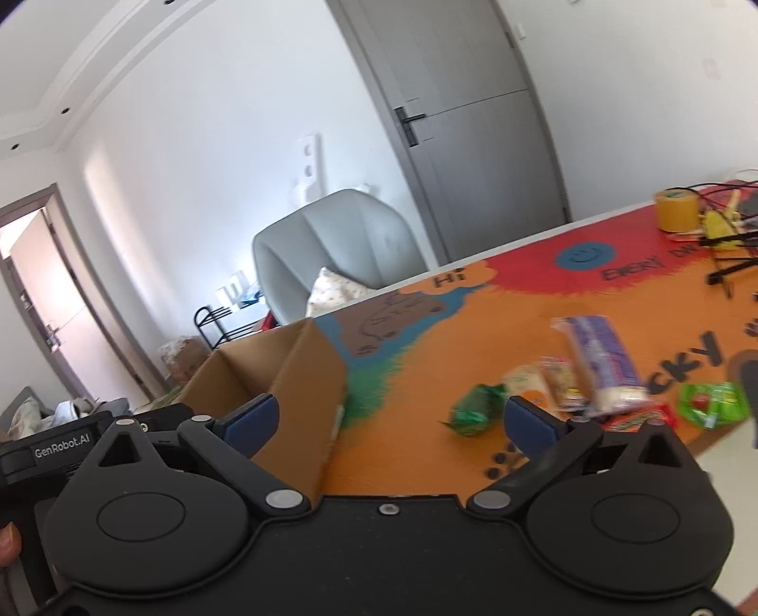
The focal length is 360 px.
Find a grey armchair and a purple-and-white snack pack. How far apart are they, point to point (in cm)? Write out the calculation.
Grey armchair: pixel (337, 242), depth ≈ 103.8 cm
Purple-and-white snack pack: pixel (602, 360), depth ≈ 24.9 cm
Difference across the image ≈ 41.2 cm
Depth difference = 103.8 - 24.9 = 78.9 cm
Straight-line distance = √(difference across the image² + depth difference²) = √(41.2² + 78.9²) = 89.0 cm
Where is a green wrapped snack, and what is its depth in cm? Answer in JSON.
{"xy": [474, 408], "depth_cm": 26.9}
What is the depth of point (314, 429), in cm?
29.6
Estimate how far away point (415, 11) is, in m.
1.399
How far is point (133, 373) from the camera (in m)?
2.394
